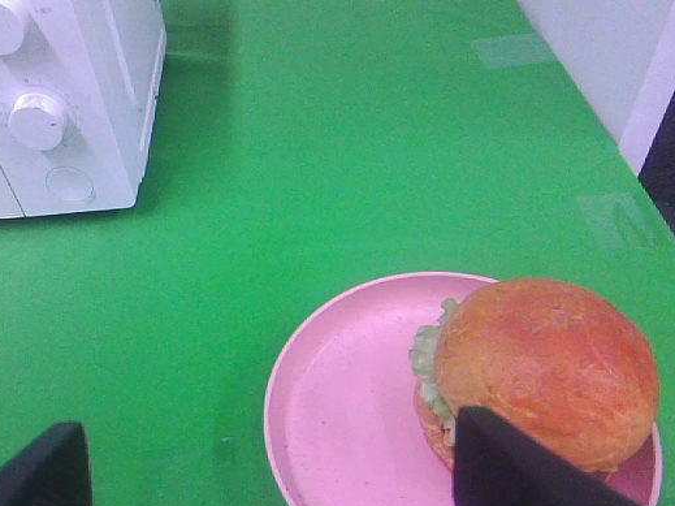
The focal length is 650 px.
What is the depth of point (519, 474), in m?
0.098
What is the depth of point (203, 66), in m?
0.663
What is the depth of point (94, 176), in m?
0.494
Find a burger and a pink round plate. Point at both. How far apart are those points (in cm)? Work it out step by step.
Burger: pixel (541, 366), depth ≈ 28.8 cm
Pink round plate: pixel (346, 416), depth ≈ 39.3 cm
Offset across the image ≈ 8.4 cm
Depth offset = 39.3 − 28.8 = 10.5 cm
Distance = √(offset across the image² + depth offset²) = √(8.4² + 10.5²) = 13.4 cm
